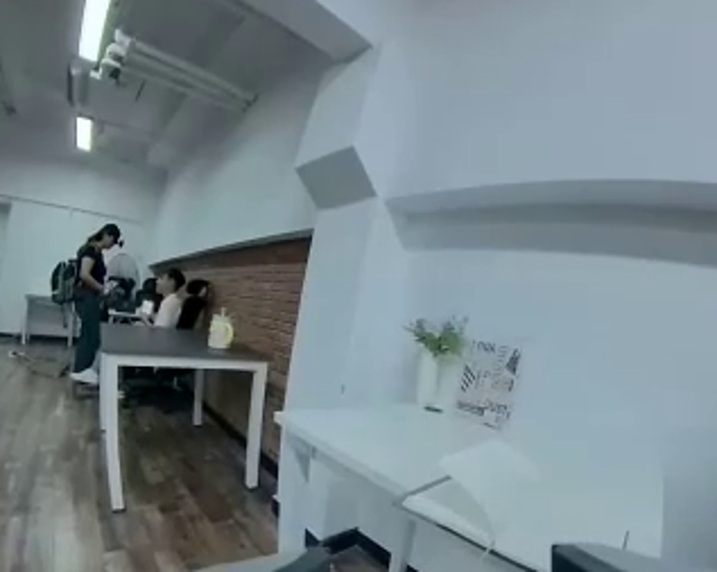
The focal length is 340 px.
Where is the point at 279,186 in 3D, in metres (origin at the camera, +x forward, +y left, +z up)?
(2.266, 0.503, 0.632)

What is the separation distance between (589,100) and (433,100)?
2.029ft

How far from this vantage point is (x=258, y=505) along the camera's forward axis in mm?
1514

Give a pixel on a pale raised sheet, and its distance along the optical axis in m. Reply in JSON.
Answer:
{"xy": [505, 478], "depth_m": 0.389}

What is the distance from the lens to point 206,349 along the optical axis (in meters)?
1.82

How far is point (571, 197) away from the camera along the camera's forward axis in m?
0.90

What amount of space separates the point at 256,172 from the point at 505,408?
2425 millimetres

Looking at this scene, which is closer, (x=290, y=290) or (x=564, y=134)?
(x=564, y=134)

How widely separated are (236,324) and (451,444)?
2.25m

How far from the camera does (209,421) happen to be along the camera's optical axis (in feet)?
8.75

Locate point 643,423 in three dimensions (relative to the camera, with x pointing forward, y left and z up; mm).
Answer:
(623, -721, -318)

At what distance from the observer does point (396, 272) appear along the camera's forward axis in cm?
138.9

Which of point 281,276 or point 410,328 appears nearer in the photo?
point 410,328

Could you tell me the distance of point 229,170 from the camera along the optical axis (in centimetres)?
317.4

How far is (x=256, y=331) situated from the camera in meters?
2.34

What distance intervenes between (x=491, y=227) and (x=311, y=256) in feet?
2.67

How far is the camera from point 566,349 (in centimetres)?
84.2

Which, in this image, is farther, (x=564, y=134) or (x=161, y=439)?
(x=161, y=439)
